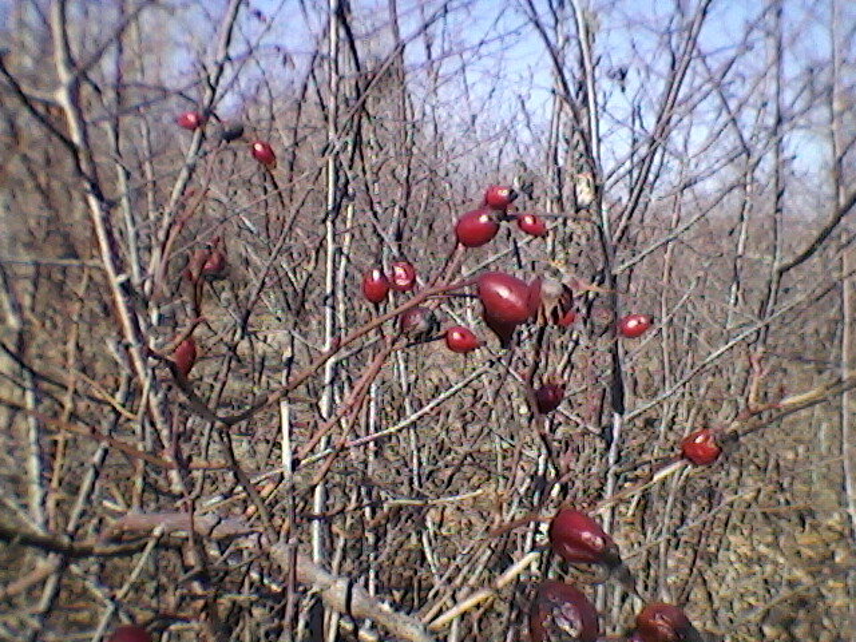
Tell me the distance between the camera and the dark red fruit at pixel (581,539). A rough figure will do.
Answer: About 9 inches.
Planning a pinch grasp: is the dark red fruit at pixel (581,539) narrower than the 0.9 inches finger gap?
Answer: Yes.
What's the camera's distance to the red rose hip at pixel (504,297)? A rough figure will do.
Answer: About 8 inches.
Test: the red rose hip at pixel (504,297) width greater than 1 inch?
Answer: No.
